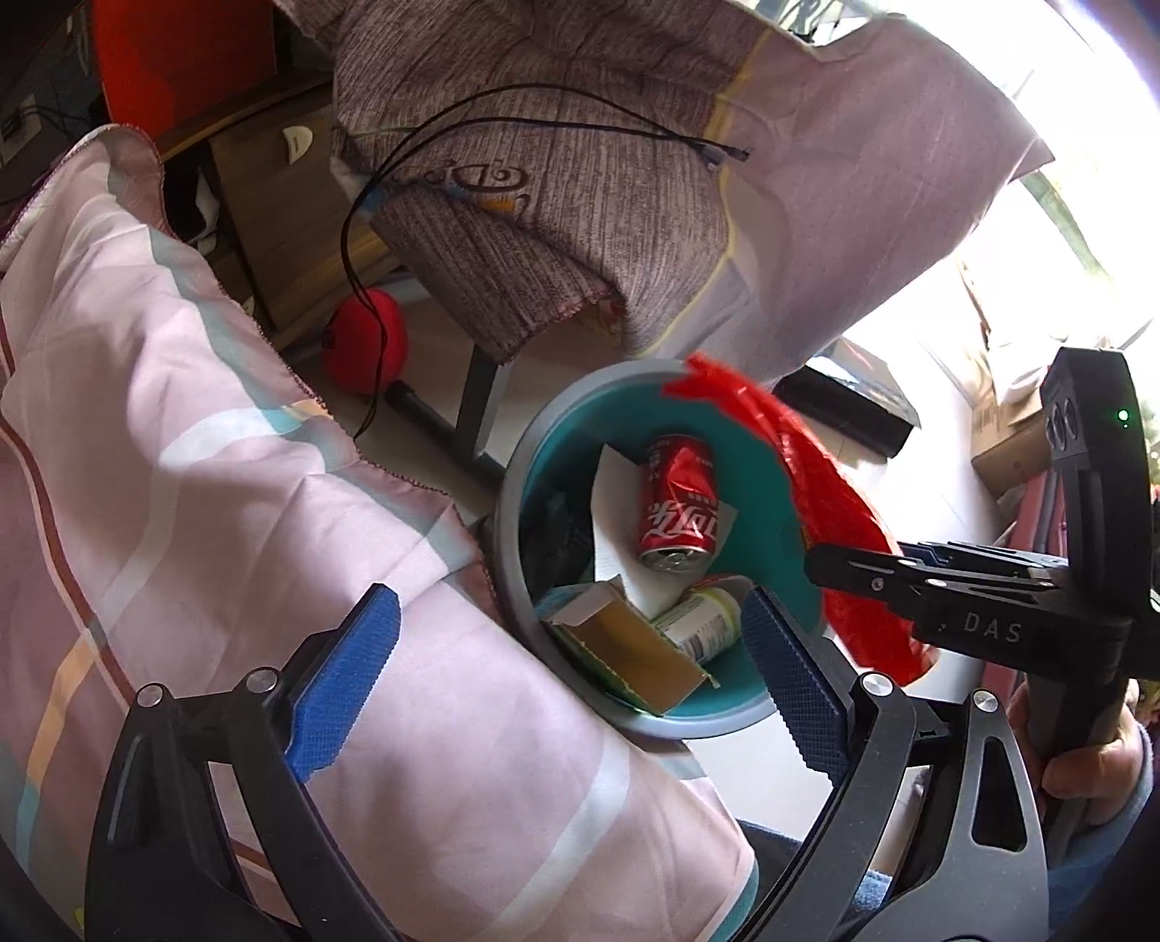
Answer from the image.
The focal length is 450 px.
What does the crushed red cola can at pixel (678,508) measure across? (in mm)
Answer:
57 mm
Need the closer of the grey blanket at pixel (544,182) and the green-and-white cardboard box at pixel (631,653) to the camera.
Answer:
the green-and-white cardboard box
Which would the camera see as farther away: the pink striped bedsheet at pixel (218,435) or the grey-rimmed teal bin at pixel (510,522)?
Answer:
the grey-rimmed teal bin
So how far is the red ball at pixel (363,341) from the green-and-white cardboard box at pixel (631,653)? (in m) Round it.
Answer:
0.58 m
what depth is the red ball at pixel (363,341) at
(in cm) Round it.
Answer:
58 cm
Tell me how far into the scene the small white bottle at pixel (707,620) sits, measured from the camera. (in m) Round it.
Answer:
0.30 m
